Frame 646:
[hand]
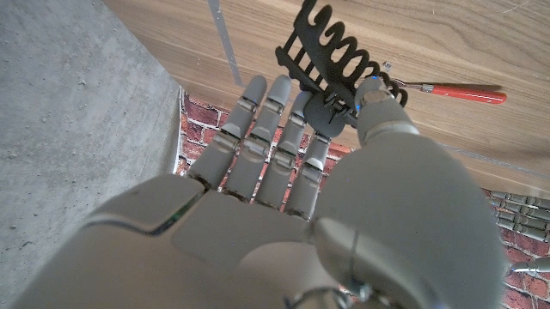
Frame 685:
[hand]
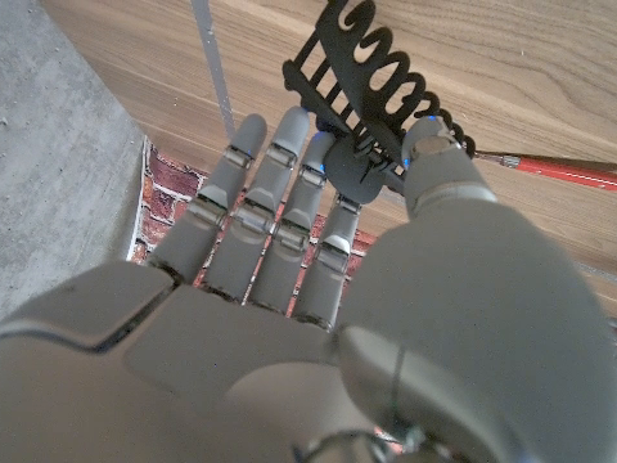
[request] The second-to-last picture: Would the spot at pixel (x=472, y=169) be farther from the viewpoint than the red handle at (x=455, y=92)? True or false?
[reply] true
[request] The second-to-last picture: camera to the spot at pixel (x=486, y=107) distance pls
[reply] 0.315 metres from the camera.
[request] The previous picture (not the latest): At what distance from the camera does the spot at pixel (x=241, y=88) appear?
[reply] Looks like 0.515 metres.
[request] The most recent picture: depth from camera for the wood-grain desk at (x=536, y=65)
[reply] Maybe 0.228 metres.
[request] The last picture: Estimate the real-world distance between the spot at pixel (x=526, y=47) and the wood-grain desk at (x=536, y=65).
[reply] Best guess: 0.018 metres.
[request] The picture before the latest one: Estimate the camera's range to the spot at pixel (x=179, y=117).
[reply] Estimated at 0.661 metres.
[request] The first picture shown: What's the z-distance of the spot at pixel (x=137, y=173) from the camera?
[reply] It's 0.540 metres away.
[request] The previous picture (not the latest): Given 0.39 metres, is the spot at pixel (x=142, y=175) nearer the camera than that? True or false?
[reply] false
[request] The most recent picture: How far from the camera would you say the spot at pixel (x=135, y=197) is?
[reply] It's about 0.643 metres away.
